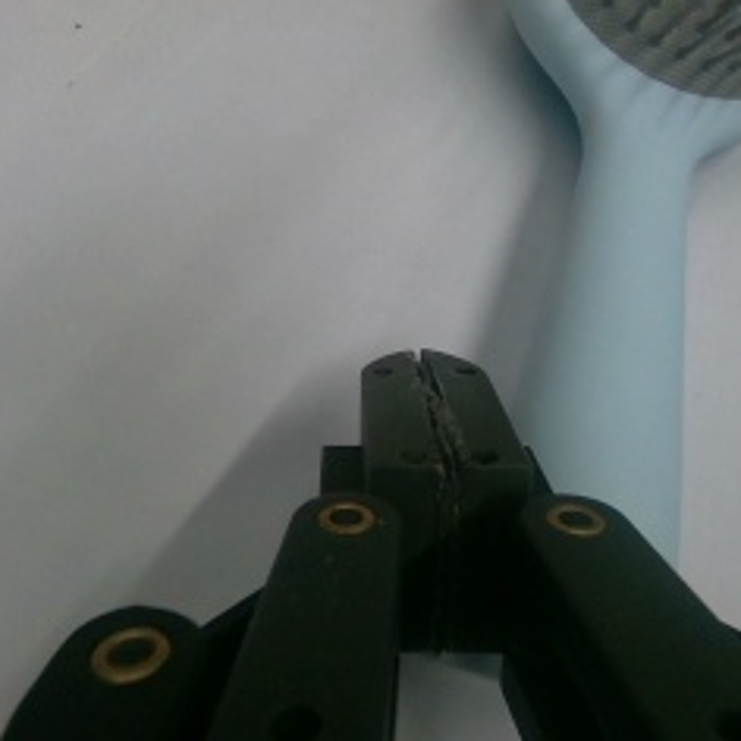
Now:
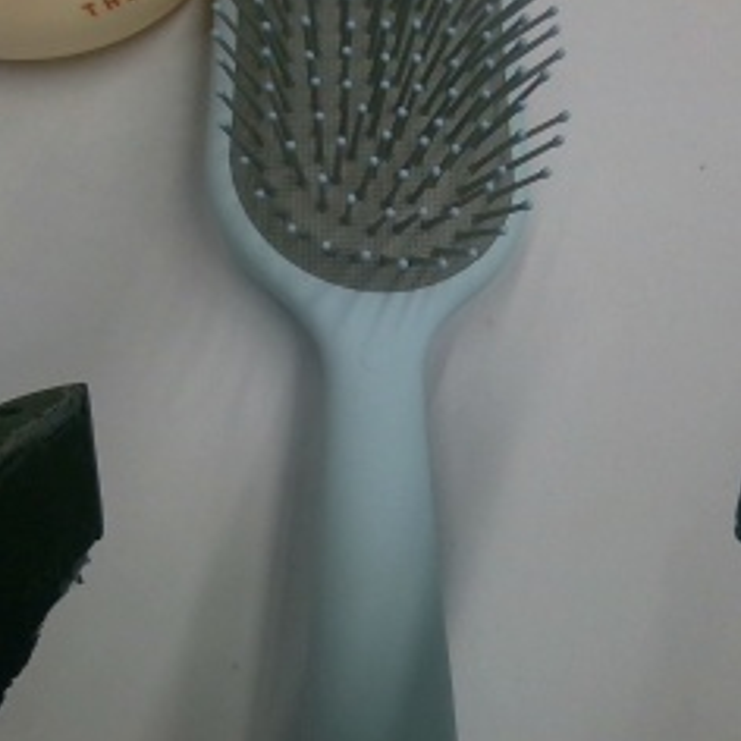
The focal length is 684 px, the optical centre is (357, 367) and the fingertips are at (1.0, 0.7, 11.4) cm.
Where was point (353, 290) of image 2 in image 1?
[646, 75]
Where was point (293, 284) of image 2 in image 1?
[585, 54]
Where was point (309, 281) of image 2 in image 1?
[603, 53]
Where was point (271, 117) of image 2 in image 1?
out of view
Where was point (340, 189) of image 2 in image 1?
out of view
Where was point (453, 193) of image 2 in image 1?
out of view
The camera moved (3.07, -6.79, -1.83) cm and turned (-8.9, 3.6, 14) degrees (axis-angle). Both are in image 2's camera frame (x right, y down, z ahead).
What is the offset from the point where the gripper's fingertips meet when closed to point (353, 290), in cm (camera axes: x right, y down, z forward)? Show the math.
In image 1: (646, 75)
Lens distortion: small
Without the rotation = (646, 75) rotated by (8.9, -3.6, -14) degrees = (523, -114)
Parallax in y = -114 - 290 = -404 px
Pixels from centre = -114 - 367 = -481 px
Depth = (focal length × move down - pixels from centre × move ahead) / parallax = (684 × (-6.79) - (-481) × (-1.83)) / (-404) = (-4644.36 - 880.23) / (-404) = -5524.59 / (-404) = 13.7 cm
Right of the camera = (x - centre x) × depth / focal length = (353 - 357) × 13.7 / 684 = -0.1 cm
Down from the camera = (y - centre y) × depth / focal length = (290 - 367) × 13.7 / 684 = -1.5 cm
From the fingertips = (right, down, depth) - fingertips = (-0.1, -1.5, 13.7) - (1.0, 0.7, 11.4) = (-1.1, -2.2, 2.3) cm
Between the fingers? no
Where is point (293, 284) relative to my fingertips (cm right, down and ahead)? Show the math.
In image 1: (585, 54)
Lens distortion: small
Without the rotation = (585, 54) rotated by (8.9, -3.6, -14) degrees = (456, -124)
Parallax in y = -124 - 284 = -408 px
Pixels from centre = -124 - 367 = -491 px
Depth = (focal length × move down - pixels from centre × move ahead) / parallax = (684 × (-6.79) - (-491) × (-1.83)) / (-408) = (-4644.36 - 898.53) / (-408) = -5542.89 / (-408) = 13.6 cm
Right of the camera = (x - centre x) × depth / focal length = (293 - 357) × 13.6 / 684 = -1.3 cm
Down from the camera = (y - centre y) × depth / focal length = (284 - 367) × 13.6 / 684 = -1.7 cm
From the fingertips = (right, down, depth) - fingertips = (-1.3, -1.7, 13.6) - (1.0, 0.7, 11.4) = (-2.3, -2.4, 2.2) cm
Between the fingers? no
